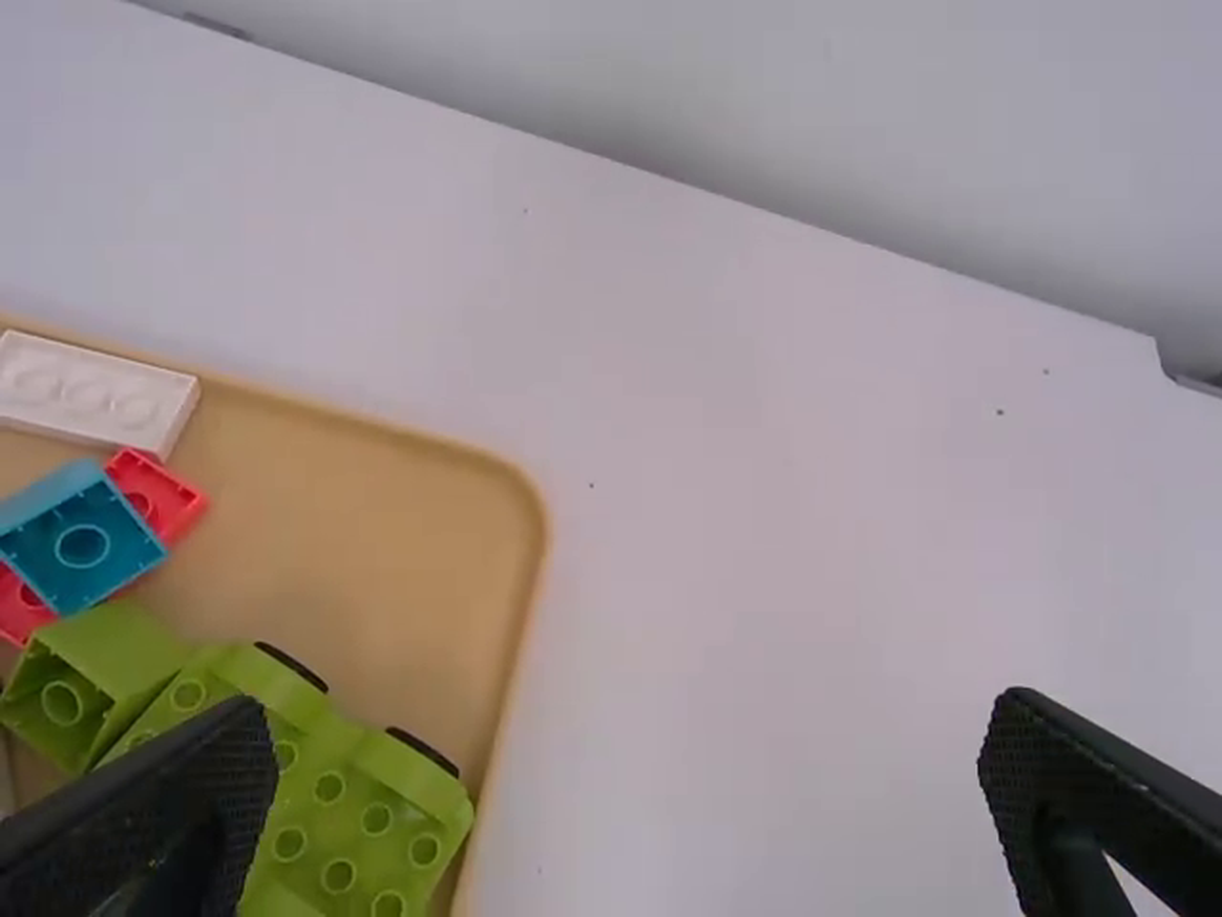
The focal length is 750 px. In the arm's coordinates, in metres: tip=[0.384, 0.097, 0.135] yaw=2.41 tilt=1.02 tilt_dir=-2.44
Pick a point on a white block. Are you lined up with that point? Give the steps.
White block: at (92, 394)
Spot straight below the gripper: (516, 845)
Gap right in the image: about -0.158 m
Gap up in the image: about 0.134 m
Image right, in the arm's axes = (cos(yaw), sin(yaw)) = (cos(2.41), sin(2.41)) = (-0.744, 0.668)
Image up, in the arm's axes = (-sin(yaw), cos(yaw)) = (-0.668, -0.744)
Move = gap right * image right + gap up * image up = -0.158 * (-0.744, 0.668) + 0.134 * (-0.668, -0.744) = (0.028, -0.205) m
New position = tip + move = (0.384, 0.097) + (0.028, -0.205) = (0.412, -0.108) m
Distance to move = sqrt(0.028^2 + (-0.205)^2) = 0.207 m
Lined up (within 0.02 m)? 0.207 >= 0.02, so no
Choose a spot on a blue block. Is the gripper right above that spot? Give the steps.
Blue block: at (81, 543)
Spot straight below the gripper: (516, 845)
Gap right in the image: about -0.135 m
Gap up in the image: about 0.072 m
Image right, in the arm's axes = (cos(yaw), sin(yaw)) = (cos(2.41), sin(2.41)) = (-0.744, 0.668)
Image up, in the arm's axes = (-sin(yaw), cos(yaw)) = (-0.668, -0.744)
Move = gap right * image right + gap up * image up = -0.135 * (-0.744, 0.668) + 0.072 * (-0.668, -0.744) = (0.052, -0.144) m
New position = tip + move = (0.384, 0.097) + (0.052, -0.144) = (0.436, -0.047) m
Distance to move = sqrt(0.052^2 + (-0.144)^2) = 0.153 m
Lined up (within 0.02 m)? 0.153 >= 0.02, so no
